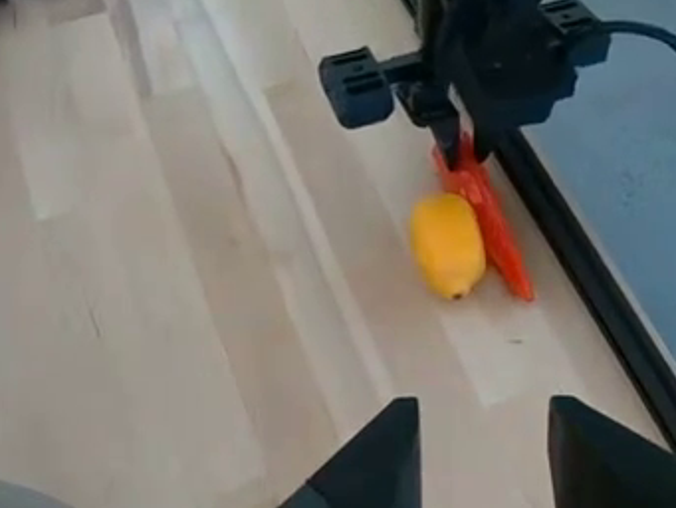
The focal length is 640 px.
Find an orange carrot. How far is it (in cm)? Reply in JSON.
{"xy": [468, 183], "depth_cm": 45.9}
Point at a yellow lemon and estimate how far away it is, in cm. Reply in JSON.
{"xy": [447, 239], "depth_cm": 42.5}
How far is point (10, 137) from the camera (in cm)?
48.7
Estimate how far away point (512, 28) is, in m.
0.374
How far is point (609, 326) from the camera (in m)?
0.443
